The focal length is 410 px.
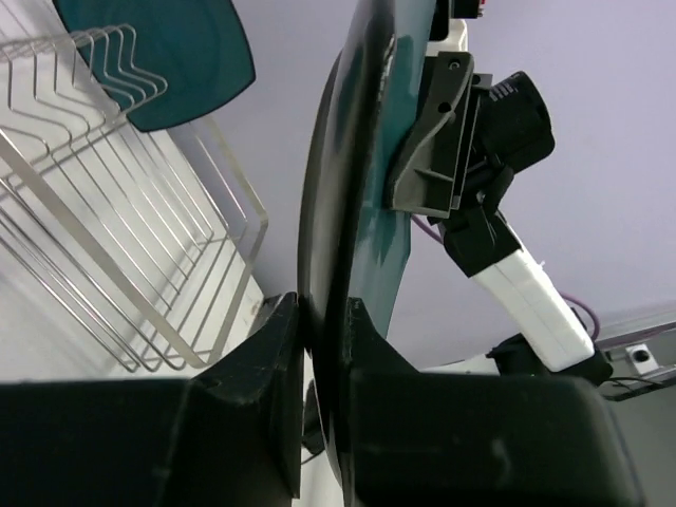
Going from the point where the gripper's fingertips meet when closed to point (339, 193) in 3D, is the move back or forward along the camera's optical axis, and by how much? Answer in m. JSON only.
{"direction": "back", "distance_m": 0.045}

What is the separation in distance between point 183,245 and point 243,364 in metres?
0.545

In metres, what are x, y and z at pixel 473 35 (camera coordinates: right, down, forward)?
(0.194, -0.328, 0.598)

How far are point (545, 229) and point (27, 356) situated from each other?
2.491 feet

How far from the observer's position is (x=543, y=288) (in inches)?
16.36

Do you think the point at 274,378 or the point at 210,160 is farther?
the point at 210,160

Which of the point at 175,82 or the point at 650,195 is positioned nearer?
the point at 175,82

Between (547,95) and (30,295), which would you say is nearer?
(30,295)

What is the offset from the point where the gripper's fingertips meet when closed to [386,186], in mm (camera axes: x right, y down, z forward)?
(29, -54, 63)

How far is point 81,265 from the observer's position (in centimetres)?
41.2

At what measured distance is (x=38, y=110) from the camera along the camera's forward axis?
0.421m

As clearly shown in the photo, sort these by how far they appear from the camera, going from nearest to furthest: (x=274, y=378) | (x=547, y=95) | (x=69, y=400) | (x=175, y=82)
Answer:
(x=69, y=400), (x=274, y=378), (x=175, y=82), (x=547, y=95)

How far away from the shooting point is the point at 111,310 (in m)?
0.431

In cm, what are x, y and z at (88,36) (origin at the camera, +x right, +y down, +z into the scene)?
(-27.1, -23.9, 43.7)

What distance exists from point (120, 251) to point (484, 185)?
396mm

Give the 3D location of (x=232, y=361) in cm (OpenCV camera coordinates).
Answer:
(-2.3, 2.1, 8.6)

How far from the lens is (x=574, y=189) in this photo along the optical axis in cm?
70.6

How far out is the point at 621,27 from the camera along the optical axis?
0.591 m

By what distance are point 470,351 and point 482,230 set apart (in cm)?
59.4

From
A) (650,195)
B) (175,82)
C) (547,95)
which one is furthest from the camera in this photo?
(650,195)

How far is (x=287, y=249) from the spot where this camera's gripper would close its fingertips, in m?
0.645

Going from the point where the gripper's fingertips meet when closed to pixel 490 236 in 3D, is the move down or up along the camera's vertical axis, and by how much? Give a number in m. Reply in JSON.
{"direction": "up", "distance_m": 0.037}

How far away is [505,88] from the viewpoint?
12.59 inches

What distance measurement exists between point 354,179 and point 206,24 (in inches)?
18.93

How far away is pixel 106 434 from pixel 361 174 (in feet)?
0.263

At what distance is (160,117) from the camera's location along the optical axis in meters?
0.519

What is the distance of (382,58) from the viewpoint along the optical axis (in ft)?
0.319
